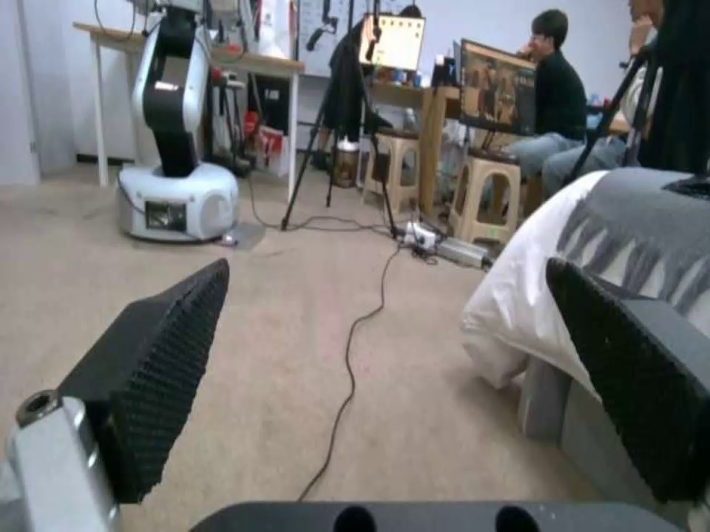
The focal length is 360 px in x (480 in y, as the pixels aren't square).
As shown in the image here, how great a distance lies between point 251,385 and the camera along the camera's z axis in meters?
0.945

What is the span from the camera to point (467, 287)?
1699 millimetres

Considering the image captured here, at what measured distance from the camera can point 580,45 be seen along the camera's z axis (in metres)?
3.985

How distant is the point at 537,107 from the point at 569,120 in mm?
209

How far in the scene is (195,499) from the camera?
0.662 metres

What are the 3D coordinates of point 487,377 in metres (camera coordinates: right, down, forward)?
(0.391, 0.252, 1.073)

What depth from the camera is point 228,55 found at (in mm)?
2057

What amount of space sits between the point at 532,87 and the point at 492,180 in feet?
1.567

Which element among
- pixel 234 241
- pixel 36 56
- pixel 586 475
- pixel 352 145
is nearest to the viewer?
pixel 586 475

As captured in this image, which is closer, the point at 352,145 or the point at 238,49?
the point at 238,49

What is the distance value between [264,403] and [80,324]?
634 millimetres

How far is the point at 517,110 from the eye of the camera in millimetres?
2121

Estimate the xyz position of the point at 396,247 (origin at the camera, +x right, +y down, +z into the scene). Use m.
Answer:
(0.225, -0.074, 2.059)

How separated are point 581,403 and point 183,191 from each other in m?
1.632

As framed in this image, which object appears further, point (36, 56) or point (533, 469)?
point (36, 56)

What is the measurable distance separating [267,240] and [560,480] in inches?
58.15

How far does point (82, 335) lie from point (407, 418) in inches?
36.98

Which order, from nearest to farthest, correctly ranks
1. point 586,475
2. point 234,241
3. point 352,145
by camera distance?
1. point 586,475
2. point 234,241
3. point 352,145

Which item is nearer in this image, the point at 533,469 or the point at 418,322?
the point at 533,469

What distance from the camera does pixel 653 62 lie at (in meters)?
1.076

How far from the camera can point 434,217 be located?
273.8cm

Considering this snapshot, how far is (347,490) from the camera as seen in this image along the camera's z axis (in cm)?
73.3

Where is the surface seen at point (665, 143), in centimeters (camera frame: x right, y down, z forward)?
(88.7, -26.2, 102.9)
